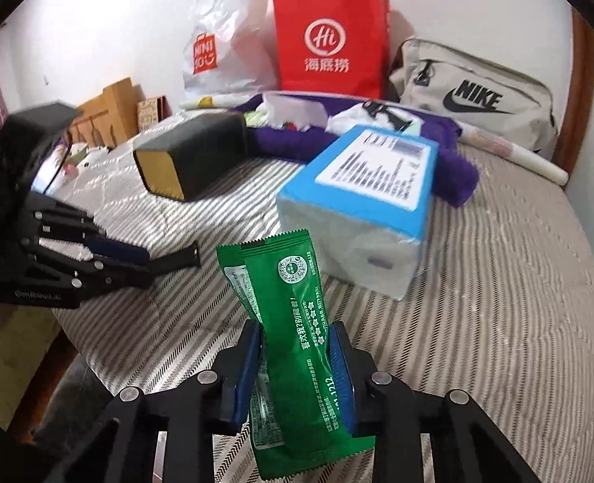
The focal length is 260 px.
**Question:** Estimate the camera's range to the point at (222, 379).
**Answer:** It's about 7.2 cm away.

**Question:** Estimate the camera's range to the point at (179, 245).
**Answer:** It's about 21.5 cm away.

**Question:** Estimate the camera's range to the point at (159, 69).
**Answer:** It's about 72.4 cm away.

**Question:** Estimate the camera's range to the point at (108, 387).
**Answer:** It's about 12.3 cm away.

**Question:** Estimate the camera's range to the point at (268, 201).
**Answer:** It's about 25.5 cm away.

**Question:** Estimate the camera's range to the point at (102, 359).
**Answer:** It's about 13.6 cm away.

